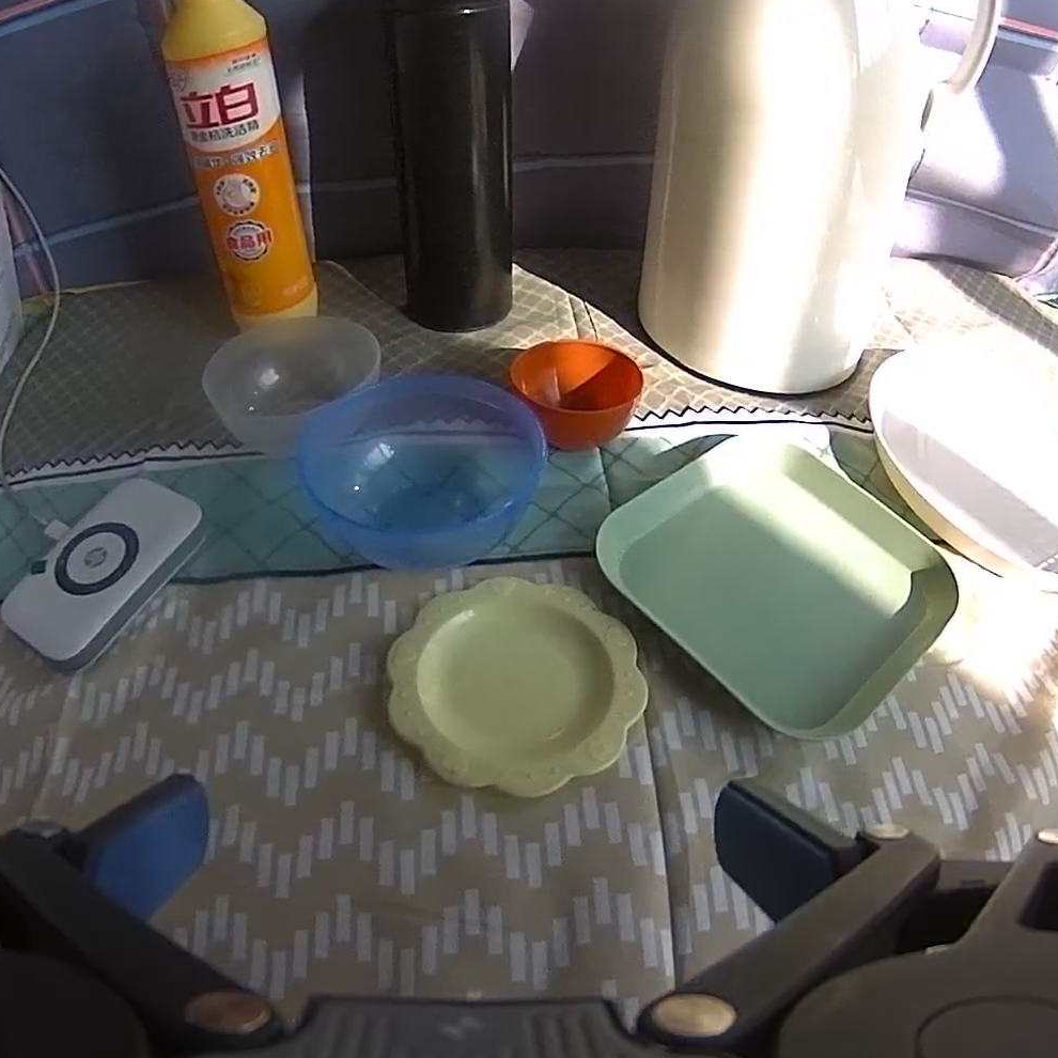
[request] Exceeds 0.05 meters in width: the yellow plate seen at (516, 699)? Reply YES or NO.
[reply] YES
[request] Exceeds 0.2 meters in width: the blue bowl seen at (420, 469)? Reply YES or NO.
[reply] NO
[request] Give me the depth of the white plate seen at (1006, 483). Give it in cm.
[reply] 36.7
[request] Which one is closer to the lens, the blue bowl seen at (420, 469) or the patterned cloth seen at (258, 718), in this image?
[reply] patterned cloth
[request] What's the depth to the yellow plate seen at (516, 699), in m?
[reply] 0.302
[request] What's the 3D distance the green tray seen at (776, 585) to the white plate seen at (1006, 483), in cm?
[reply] 17.9
